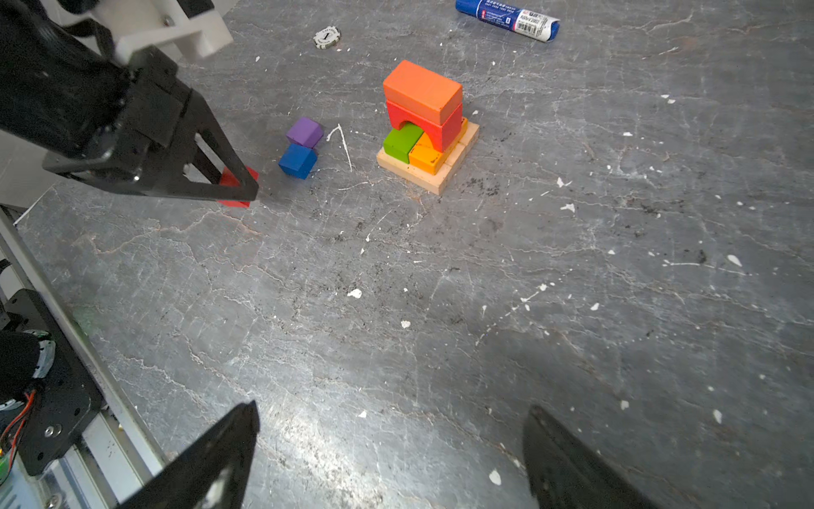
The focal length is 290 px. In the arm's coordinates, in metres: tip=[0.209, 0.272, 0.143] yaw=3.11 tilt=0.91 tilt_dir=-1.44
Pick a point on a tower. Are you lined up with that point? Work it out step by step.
Tower: pixel (425, 128)
Going straight down, the gripper lands at: (422, 402)
Offset right in the picture ≈ 0.019 m
Offset up in the picture ≈ 0.201 m
Picture right, in the arm's axes = (cos(yaw), sin(yaw)) = (cos(3.11), sin(3.11)) = (-1.000, 0.032)
Picture up, in the arm's axes = (-sin(yaw), cos(yaw)) = (-0.032, -1.000)
Move = offset right × picture right + offset up × picture up = 0.019 × (-1.000, 0.032) + 0.201 × (-0.032, -1.000) = (-0.025, -0.200) m
Target = tip + move = (0.209, 0.272) + (-0.025, -0.200) = (0.184, 0.072) m
Length of the move = √((-0.025)² + (-0.200)²) = 0.202 m
Lined up (within 0.02 m)? 0.202 ≥ 0.02, so no
